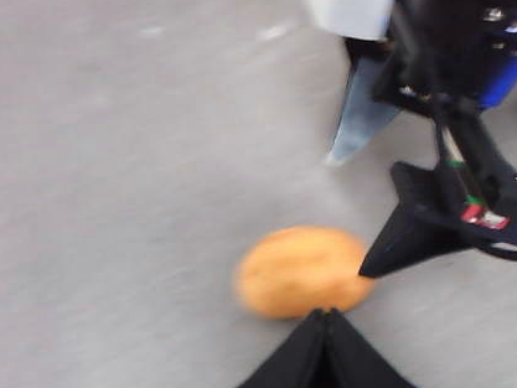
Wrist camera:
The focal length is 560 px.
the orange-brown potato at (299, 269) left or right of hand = left
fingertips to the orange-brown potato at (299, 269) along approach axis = 23 cm
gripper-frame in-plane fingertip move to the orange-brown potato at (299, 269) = 2 cm left and 9 cm down
